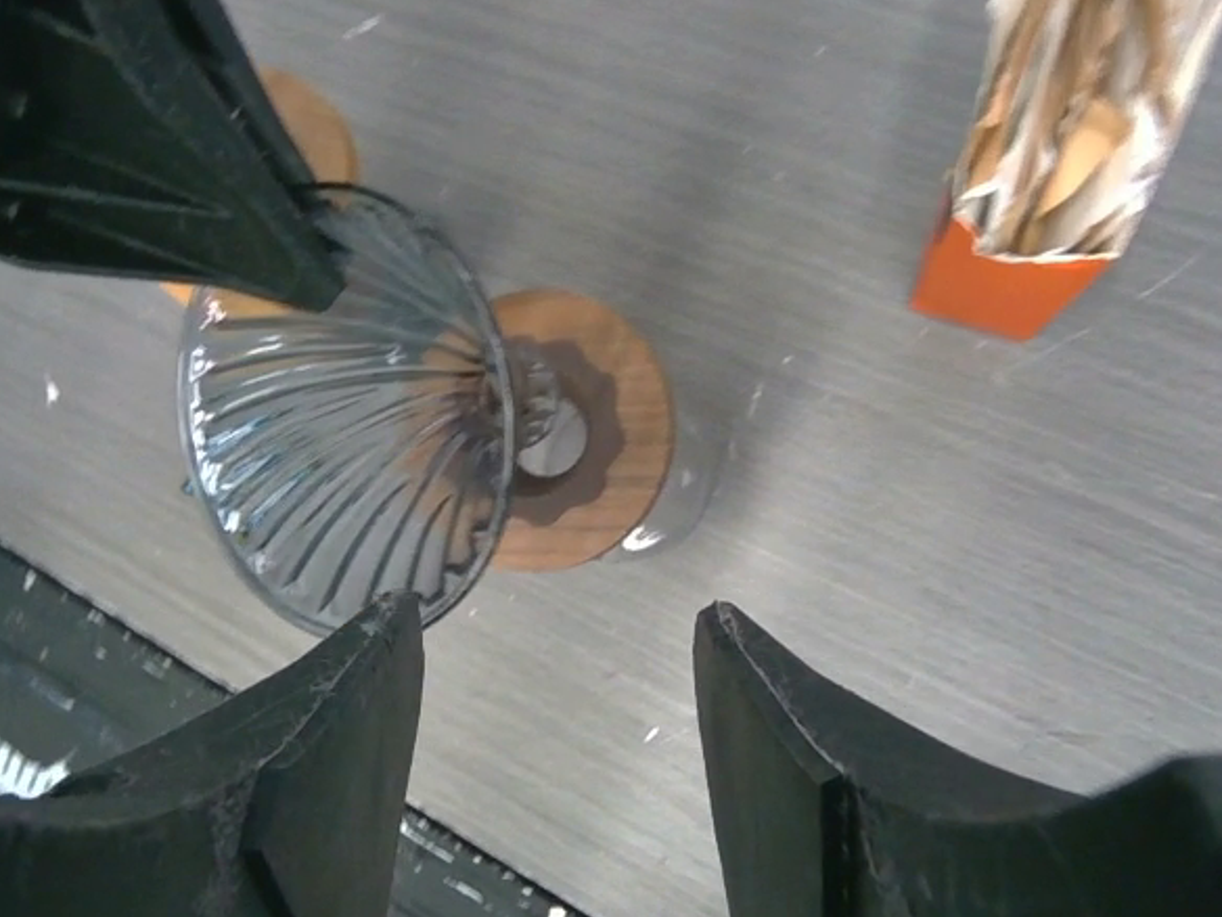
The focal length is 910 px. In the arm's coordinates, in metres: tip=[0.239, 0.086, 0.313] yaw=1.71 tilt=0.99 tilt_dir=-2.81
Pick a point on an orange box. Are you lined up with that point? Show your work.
Orange box: pixel (1001, 296)
Where the gripper would land if lowered vertically: (734, 593)
Error right in the image ≈ 0.112 m
Error up in the image ≈ 0.117 m
Image right, in the arm's axes = (cos(yaw), sin(yaw)) = (cos(1.71), sin(1.71)) = (-0.139, 0.990)
Image up, in the arm's axes = (-sin(yaw), cos(yaw)) = (-0.990, -0.139)
Move = error right · image right + error up · image up = 0.112 · (-0.139, 0.990) + 0.117 · (-0.990, -0.139) = (-0.131, 0.095) m
Target = tip + move = (0.239, 0.086) + (-0.131, 0.095) = (0.108, 0.181) m
Distance to move = √((-0.131)² + 0.095²) = 0.162 m
Lined up (within 0.02 m)? 0.162 ≥ 0.02, so no
